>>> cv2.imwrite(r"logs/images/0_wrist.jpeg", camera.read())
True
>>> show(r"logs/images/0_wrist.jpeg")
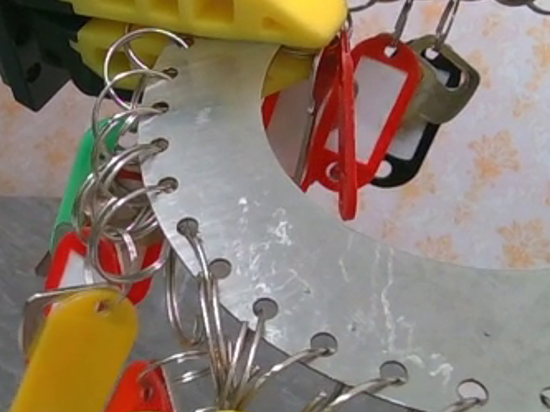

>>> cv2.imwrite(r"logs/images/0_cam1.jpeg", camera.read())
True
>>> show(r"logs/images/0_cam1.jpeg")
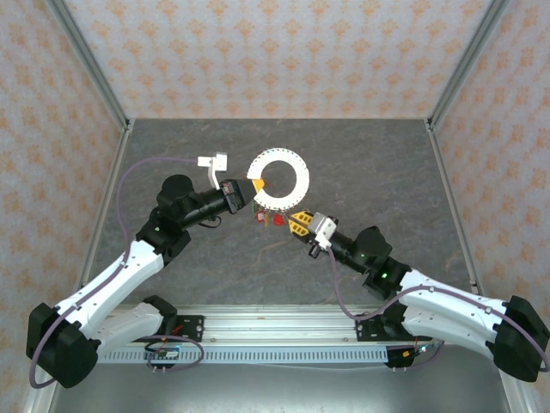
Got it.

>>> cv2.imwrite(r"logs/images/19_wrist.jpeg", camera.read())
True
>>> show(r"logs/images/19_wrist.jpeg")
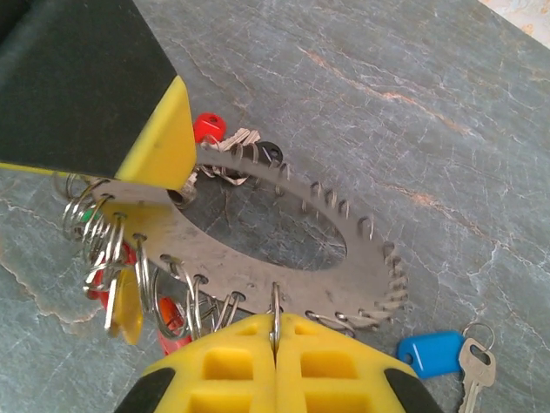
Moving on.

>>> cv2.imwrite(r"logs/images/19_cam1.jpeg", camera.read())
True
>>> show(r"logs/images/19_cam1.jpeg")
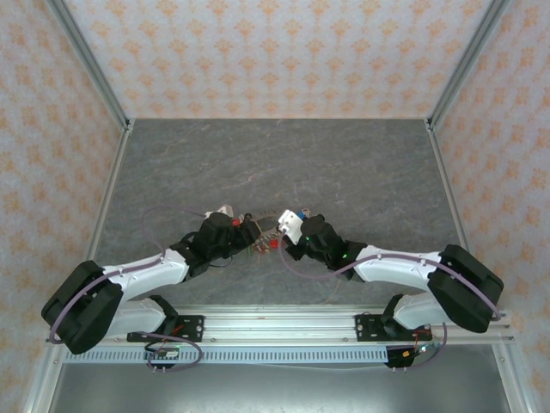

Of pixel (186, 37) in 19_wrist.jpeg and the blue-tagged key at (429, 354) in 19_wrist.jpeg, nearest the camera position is the blue-tagged key at (429, 354) in 19_wrist.jpeg.
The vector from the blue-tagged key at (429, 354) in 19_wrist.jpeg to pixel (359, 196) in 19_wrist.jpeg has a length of 110 millimetres.
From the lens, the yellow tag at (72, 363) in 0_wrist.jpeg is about 146 millimetres away.
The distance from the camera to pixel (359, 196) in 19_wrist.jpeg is 245 millimetres.
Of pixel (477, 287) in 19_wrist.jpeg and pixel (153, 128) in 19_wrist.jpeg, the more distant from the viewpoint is pixel (477, 287) in 19_wrist.jpeg.
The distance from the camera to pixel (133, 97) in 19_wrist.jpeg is 90 millimetres.
